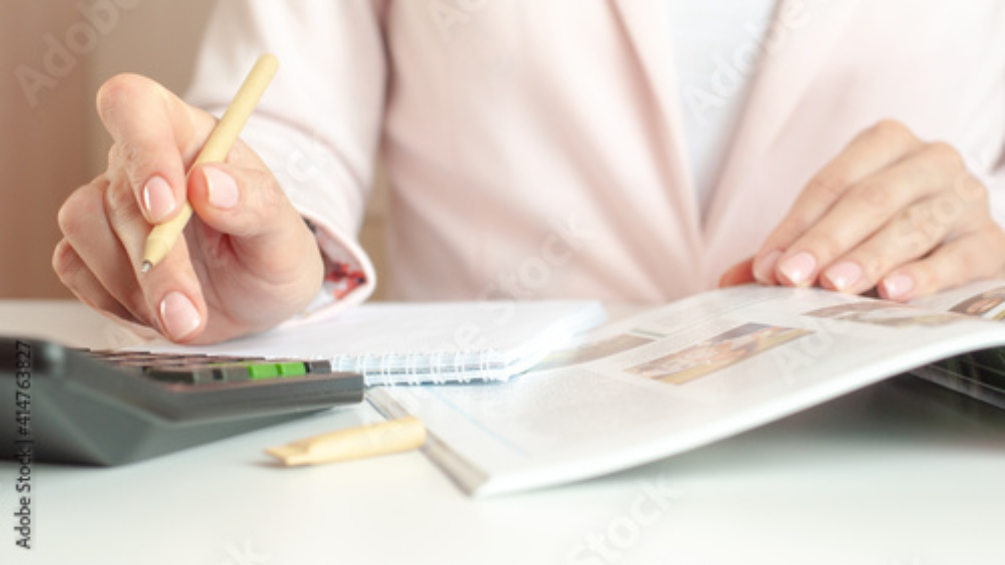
the notebook at (423, 340)/the calculator keypad at (210, 366) farther from lens: notebook
the surface at (159, 175) vs the surface at (608, 135) farther: surface at (608, 135)
nearer to lens (the surface at (704, 260) / the surface at (105, 433)): surface at (105, 433)
3D dist the calculator keypad at (210, 366) to the notebook at (423, 340) (millimeters): 146
